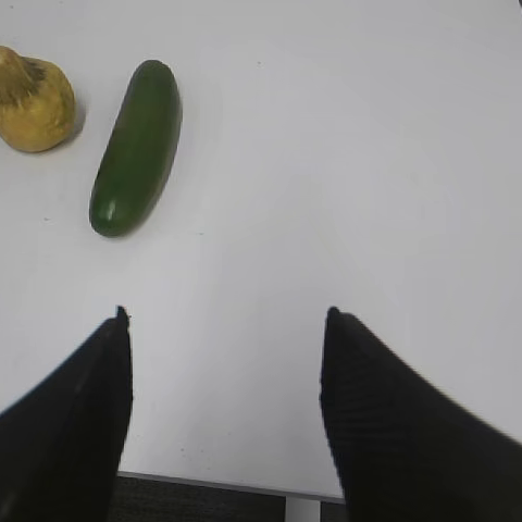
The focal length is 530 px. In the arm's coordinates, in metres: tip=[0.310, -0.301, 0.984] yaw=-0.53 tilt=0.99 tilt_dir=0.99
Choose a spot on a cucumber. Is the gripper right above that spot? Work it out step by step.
Cucumber: at (139, 152)
Where the gripper would land: (192, 490)
Error right in the picture ≈ -0.045 m
Error up in the picture ≈ 0.225 m
Picture right, in the arm's axes = (cos(yaw), sin(yaw)) = (cos(-0.53), sin(-0.53)) = (0.863, -0.506)
Picture up, in the arm's axes = (-sin(yaw), cos(yaw)) = (0.506, 0.863)
Move = error right · picture right + error up · picture up = -0.045 · (0.863, -0.506) + 0.225 · (0.506, 0.863) = (0.075, 0.217) m
Goal = tip + move = (0.310, -0.301) + (0.075, 0.217) = (0.385, -0.084) m
Distance to move = √(0.075² + 0.217²) = 0.230 m
Lined up (within 0.02 m)? 0.230 ≥ 0.02, so no
